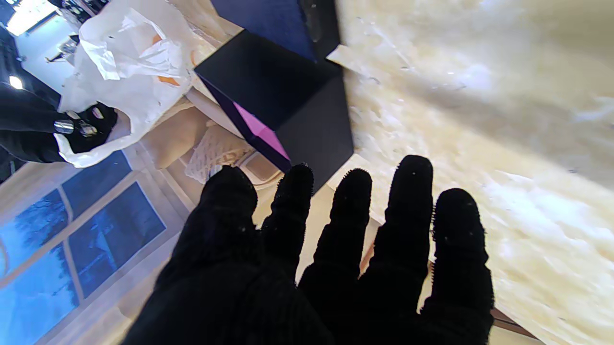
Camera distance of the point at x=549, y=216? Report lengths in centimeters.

The depth of the point at x=549, y=216 is 16.4 centimeters.

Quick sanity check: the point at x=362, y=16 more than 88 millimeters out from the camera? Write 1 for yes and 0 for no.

1

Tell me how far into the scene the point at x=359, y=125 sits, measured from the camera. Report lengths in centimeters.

From where the picture was taken, the point at x=359, y=125 is about 26.1 centimeters away.

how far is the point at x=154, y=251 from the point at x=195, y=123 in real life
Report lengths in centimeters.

The 3D distance between the point at x=195, y=123 and the point at x=154, y=251 comes to 41.7 centimeters.

